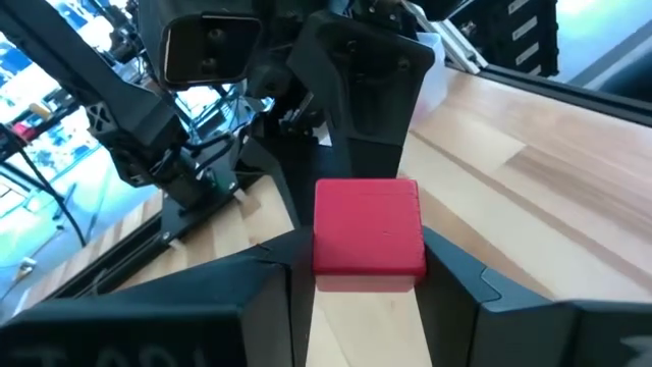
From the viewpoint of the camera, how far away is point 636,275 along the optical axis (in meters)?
0.182

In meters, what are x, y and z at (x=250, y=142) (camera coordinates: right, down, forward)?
(-0.040, -0.023, 0.168)

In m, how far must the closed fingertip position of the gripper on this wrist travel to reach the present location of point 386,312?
0.150

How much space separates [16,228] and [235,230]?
15.364 feet

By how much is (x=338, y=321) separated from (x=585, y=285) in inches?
6.36

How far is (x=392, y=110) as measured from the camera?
0.120m

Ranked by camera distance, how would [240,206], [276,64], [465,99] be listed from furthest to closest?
[240,206] > [465,99] > [276,64]

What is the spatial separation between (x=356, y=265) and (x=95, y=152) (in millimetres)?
4428

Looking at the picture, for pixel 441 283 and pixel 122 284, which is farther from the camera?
pixel 122 284

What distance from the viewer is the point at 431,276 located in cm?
8.3

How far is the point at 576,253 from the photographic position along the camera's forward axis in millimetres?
204

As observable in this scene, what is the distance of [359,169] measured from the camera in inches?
4.39

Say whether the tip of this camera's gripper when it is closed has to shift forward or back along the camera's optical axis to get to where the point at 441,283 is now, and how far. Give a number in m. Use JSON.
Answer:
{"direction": "back", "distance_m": 0.033}

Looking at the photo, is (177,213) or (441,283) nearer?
(441,283)

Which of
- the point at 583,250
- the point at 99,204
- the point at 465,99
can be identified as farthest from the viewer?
the point at 99,204

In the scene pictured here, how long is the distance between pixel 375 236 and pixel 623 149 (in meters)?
0.245

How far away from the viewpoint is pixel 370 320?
0.241m

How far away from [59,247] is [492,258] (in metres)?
3.617

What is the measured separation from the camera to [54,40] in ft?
0.979

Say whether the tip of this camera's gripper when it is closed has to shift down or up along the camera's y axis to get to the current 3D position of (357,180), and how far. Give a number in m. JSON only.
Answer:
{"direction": "up", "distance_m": 0.021}

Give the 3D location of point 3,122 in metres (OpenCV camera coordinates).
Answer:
(-2.766, -0.545, 2.779)

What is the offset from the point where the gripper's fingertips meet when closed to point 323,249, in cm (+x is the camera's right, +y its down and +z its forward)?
(-1.2, -0.2, -1.9)

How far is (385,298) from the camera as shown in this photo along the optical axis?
9.69 inches

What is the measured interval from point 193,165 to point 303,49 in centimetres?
34.1

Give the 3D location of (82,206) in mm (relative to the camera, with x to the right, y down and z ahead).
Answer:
(-2439, 191, 3221)

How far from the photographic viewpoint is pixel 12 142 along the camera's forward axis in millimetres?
2748

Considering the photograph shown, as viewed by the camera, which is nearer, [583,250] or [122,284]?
[583,250]
